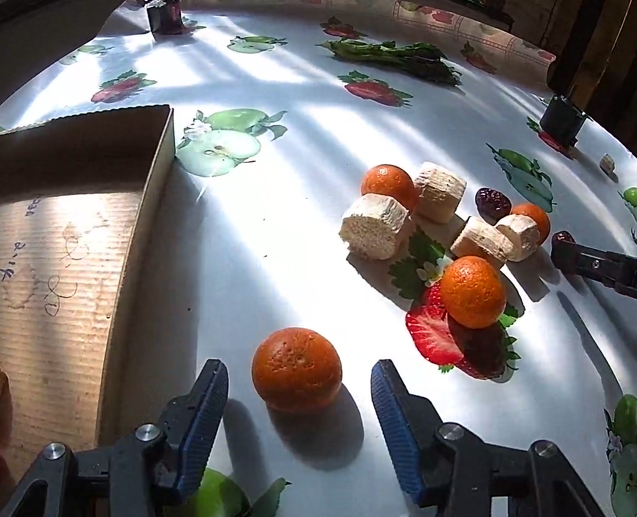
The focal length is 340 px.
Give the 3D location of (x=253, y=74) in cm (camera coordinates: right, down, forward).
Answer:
(-6.4, -19.2, 30.5)

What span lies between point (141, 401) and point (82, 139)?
0.590 feet

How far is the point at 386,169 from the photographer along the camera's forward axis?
175 millimetres

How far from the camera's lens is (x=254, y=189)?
0.195 metres

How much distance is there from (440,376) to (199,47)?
452mm

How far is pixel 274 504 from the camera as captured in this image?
0.321ft

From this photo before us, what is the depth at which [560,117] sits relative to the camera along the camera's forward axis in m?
0.339

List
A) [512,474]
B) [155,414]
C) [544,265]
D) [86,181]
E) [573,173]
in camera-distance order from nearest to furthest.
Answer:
1. [512,474]
2. [155,414]
3. [86,181]
4. [544,265]
5. [573,173]

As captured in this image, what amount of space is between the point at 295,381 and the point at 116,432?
7.3cm

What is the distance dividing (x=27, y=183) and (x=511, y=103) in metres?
0.581

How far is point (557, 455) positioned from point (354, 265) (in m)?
0.129

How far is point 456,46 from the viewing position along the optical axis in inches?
19.98

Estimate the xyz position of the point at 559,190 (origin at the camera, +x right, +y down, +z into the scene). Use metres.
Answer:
(0.244, -0.073, 0.269)

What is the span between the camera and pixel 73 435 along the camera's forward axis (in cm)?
9.3

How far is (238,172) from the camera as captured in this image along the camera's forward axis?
0.203 meters

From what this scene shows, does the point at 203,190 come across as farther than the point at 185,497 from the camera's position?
Yes

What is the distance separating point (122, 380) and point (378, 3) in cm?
65.4

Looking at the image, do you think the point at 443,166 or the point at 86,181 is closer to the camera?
the point at 86,181

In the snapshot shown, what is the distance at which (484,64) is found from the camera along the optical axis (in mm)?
501

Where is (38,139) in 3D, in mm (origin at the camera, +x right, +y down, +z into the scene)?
(-199, -91, 166)

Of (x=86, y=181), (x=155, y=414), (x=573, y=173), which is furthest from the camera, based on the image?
(x=573, y=173)

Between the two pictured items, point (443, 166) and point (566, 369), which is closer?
point (566, 369)

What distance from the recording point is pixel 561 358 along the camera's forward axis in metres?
0.153
